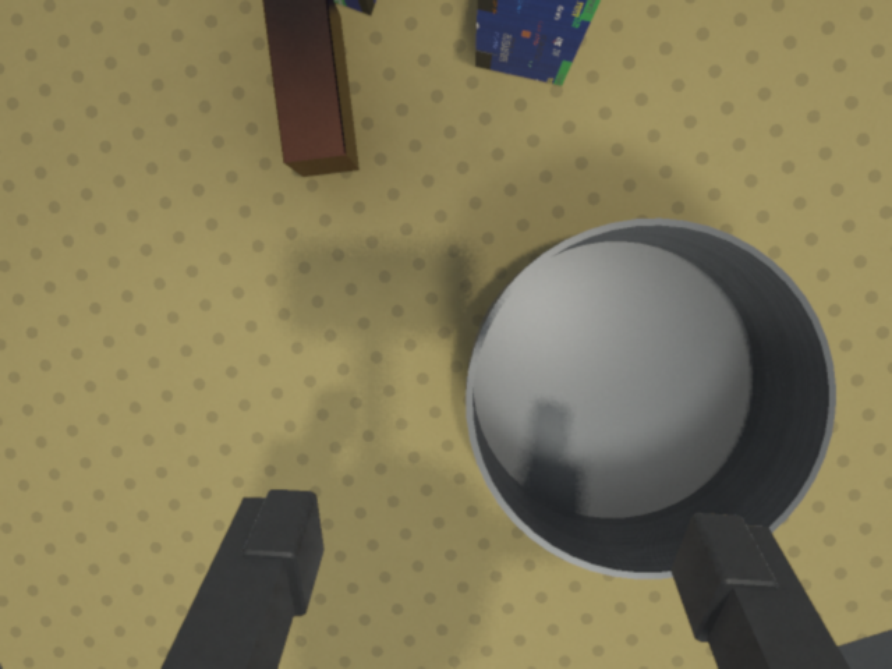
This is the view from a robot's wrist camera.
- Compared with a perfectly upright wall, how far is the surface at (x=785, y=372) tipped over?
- 1 deg
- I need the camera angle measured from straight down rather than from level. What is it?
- 5 deg
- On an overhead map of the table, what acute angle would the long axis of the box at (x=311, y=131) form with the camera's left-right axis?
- 84 deg
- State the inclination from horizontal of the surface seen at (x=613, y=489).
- 0 deg
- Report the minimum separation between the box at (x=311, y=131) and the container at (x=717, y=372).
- 80 millimeters
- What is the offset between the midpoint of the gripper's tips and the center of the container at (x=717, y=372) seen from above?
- 57 millimeters
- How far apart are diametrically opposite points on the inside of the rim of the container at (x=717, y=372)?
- 120 millimeters
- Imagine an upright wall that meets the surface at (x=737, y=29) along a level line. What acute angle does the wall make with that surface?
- 90 deg
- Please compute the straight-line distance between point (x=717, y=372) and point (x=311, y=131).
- 192 millimeters
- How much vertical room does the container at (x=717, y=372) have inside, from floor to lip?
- 44 millimeters
